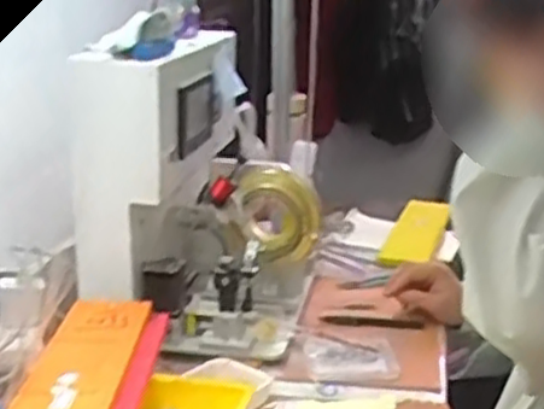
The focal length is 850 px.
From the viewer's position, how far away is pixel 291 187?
1.004 m

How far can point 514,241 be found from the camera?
2.017 feet

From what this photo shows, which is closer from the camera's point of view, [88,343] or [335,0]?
[88,343]

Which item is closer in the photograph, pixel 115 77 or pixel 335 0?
pixel 115 77

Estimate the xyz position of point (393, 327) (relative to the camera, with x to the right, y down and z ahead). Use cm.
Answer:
(15.3, 15.5, 105.5)

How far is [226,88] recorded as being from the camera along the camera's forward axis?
3.770 feet

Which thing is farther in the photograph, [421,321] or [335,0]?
[335,0]

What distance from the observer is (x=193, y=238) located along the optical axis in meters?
1.081

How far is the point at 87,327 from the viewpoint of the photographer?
846 mm

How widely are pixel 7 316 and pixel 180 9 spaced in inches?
16.92

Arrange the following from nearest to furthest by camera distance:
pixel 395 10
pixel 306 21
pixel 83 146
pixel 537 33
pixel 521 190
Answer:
pixel 521 190 → pixel 537 33 → pixel 83 146 → pixel 306 21 → pixel 395 10

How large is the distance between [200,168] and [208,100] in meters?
0.102

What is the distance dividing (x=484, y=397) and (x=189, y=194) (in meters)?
0.467

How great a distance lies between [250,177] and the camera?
1040 mm

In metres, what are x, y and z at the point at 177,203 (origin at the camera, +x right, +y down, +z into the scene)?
(-0.122, -0.001, 1.112)

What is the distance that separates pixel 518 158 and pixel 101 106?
0.453 meters

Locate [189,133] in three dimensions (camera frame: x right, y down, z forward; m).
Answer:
(-0.095, -0.082, 0.993)

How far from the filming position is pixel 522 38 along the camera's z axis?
2.713ft

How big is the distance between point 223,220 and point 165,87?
18.6cm

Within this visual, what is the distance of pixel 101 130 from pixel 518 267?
48.7 cm

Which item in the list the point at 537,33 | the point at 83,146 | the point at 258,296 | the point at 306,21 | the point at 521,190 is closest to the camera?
the point at 521,190

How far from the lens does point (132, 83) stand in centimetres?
88.4

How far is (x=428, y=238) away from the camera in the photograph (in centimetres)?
135.0
